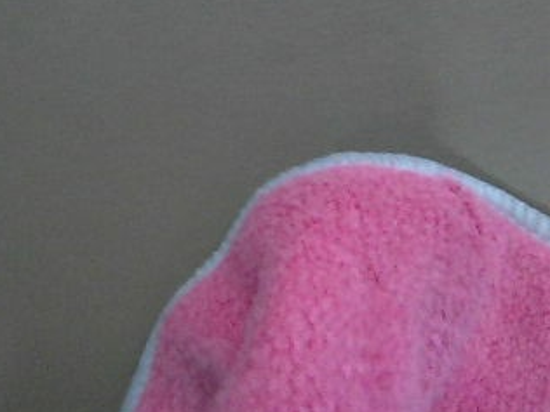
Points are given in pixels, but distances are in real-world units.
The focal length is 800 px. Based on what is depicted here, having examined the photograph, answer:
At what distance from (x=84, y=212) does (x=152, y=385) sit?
44 millimetres

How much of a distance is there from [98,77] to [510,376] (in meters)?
0.106

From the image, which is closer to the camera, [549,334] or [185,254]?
[549,334]

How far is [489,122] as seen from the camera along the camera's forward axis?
177 millimetres

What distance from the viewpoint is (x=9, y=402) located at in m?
0.199

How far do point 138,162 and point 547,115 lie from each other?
0.092 meters

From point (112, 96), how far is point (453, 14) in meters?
0.077

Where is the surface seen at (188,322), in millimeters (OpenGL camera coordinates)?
(-17, -23, -163)

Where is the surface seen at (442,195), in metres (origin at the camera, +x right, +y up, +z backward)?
(0.033, 0.002, -0.160)

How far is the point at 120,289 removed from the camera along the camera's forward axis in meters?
0.191

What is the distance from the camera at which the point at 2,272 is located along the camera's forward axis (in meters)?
0.191

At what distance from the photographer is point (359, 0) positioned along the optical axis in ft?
0.563

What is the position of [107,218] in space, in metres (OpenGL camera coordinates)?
(-0.039, -0.003, -0.187)

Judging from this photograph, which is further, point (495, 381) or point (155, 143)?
point (155, 143)

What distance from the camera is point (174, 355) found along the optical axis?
165 mm

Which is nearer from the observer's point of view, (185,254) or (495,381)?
(495,381)

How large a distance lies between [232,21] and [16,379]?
10.1 centimetres

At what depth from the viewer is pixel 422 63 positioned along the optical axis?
0.572 ft

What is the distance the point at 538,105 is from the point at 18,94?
11.6 centimetres

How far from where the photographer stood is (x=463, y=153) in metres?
0.179

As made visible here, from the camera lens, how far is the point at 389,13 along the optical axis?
0.172m
